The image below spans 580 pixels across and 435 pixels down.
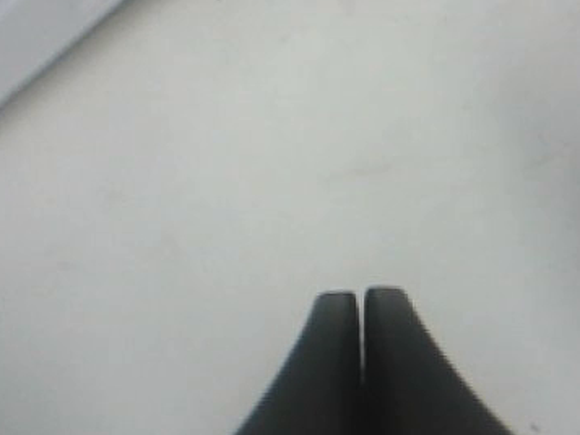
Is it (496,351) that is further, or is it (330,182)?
(330,182)

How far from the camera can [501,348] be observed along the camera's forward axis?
0.18 metres

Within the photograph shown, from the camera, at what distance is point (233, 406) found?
0.23 meters

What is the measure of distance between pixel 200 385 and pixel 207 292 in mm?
26

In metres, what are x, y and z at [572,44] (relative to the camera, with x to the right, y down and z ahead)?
(0.062, -0.038, 0.174)

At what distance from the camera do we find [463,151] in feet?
0.62

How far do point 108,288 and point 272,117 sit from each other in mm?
81

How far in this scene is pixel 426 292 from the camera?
196 mm

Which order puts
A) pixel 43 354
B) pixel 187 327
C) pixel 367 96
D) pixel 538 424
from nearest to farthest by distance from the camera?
pixel 538 424
pixel 367 96
pixel 187 327
pixel 43 354

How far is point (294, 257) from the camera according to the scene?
0.22 meters

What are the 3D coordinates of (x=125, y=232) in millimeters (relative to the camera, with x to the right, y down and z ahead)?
(-50, 4, 257)

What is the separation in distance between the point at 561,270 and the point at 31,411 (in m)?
0.19

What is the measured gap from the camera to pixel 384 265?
0.665ft

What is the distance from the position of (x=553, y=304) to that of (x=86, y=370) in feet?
0.51

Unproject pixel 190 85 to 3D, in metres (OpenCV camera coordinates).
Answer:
(-0.029, -0.039, 0.241)

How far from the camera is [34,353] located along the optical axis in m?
0.28

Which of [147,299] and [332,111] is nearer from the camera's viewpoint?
[332,111]

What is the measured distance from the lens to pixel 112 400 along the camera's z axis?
0.851 ft

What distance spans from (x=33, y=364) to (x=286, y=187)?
0.390ft

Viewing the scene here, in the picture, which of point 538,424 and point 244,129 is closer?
point 538,424

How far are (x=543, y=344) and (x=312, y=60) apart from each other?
0.306ft

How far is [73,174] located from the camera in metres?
0.27

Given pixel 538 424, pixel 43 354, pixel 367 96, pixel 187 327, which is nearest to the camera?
pixel 538 424
